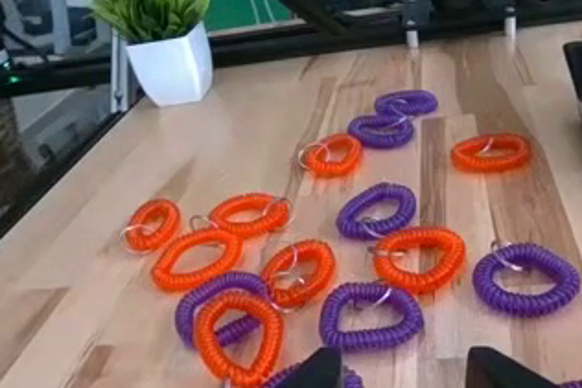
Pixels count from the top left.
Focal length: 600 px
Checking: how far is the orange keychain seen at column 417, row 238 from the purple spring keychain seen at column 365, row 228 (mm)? About 37 millimetres.
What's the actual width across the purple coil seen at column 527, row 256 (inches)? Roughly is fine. My estimate is 2 inches.
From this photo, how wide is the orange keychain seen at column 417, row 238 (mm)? 49 millimetres wide.
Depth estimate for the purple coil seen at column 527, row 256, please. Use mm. 323 millimetres from the camera.
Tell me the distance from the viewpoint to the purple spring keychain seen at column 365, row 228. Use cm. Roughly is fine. Its depth is about 37 centimetres.
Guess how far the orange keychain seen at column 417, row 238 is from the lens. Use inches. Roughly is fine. Roughly 14 inches.
